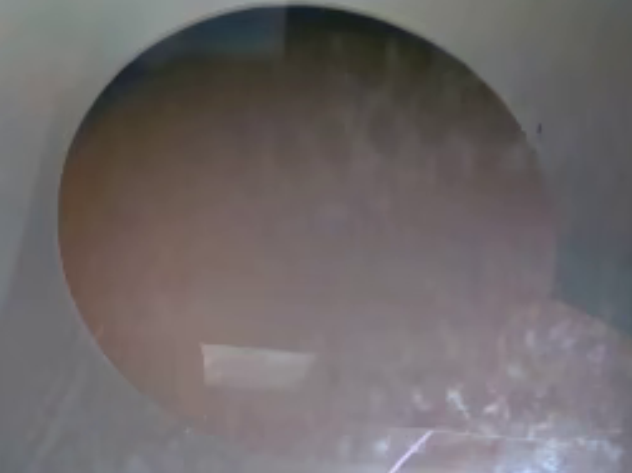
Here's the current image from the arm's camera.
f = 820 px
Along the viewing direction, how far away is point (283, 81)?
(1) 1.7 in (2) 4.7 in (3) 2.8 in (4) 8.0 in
3
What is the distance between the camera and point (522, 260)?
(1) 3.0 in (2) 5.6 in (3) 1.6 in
1
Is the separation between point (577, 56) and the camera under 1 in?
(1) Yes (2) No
2
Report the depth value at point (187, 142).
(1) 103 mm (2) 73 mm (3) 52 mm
2
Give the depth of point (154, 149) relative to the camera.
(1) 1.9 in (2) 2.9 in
2
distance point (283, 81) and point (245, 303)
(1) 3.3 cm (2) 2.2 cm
2
